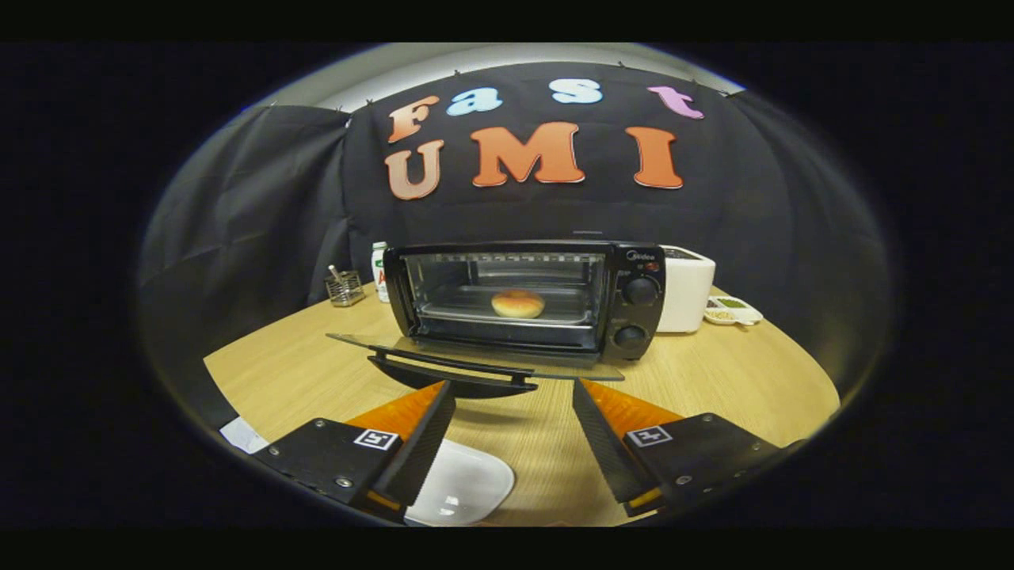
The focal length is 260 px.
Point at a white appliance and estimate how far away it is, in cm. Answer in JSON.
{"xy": [688, 266], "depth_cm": 34.9}
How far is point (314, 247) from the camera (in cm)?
93.6
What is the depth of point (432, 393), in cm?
13.2
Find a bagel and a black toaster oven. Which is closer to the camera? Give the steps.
Bagel: pixel (519, 303), depth ≈ 37.1 cm
Black toaster oven: pixel (604, 307), depth ≈ 28.5 cm
Depths: 28.5 < 37.1
Closer to the camera: black toaster oven
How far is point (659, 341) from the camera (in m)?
0.385
